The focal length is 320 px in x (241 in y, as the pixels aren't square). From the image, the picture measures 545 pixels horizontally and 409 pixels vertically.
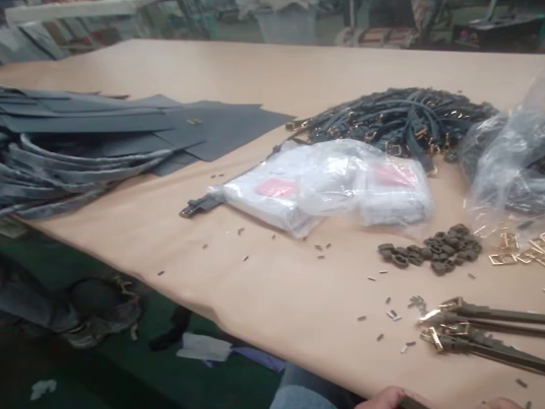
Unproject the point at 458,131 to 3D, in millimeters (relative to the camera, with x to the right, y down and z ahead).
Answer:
(335, -174, 577)

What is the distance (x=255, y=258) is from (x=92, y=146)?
51.2cm

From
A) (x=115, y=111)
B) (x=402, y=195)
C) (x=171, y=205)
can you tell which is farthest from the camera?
(x=115, y=111)

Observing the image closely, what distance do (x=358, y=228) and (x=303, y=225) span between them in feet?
0.26

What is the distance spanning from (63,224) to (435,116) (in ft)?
2.27

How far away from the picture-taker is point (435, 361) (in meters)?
0.26

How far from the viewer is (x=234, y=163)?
0.70 metres

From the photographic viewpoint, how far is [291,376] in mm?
333

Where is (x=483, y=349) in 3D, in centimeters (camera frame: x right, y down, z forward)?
(20.0, 18.1, 25.3)

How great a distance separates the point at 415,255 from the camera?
0.38 meters

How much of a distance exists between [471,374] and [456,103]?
62.9cm

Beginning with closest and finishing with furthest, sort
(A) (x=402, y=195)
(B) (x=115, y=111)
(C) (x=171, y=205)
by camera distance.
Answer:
1. (A) (x=402, y=195)
2. (C) (x=171, y=205)
3. (B) (x=115, y=111)

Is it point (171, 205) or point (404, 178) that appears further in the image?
point (171, 205)

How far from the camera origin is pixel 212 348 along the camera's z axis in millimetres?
1049

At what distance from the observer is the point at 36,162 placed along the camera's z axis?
0.64 metres

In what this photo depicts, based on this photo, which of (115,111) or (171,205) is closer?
(171,205)

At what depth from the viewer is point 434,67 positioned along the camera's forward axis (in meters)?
1.43

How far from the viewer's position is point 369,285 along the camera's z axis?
358 millimetres

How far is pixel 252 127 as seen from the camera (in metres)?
0.84

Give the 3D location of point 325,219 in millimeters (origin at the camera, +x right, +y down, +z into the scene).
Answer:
(79, 29, 463)

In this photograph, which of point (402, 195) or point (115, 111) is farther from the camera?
point (115, 111)

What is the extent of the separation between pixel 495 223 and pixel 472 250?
0.238 feet

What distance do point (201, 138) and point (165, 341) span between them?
0.98 metres
